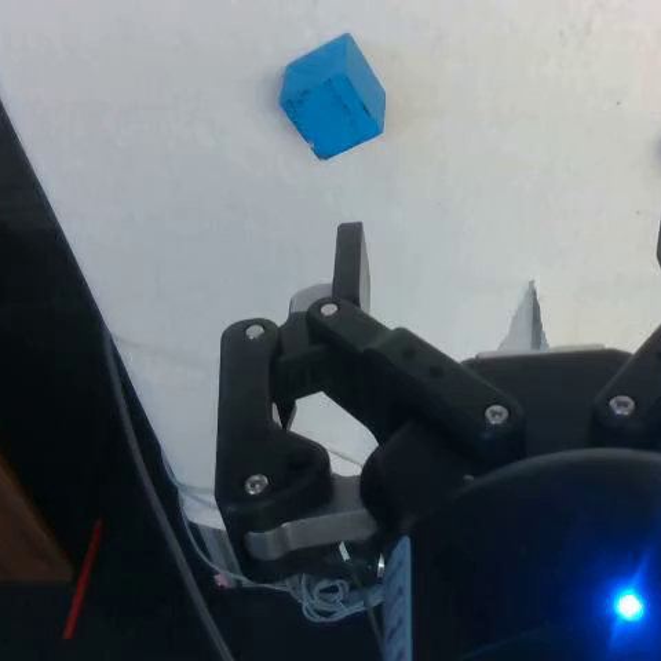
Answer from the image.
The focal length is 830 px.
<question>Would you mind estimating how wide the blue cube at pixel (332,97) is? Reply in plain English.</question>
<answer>Around 7 centimeters across.</answer>
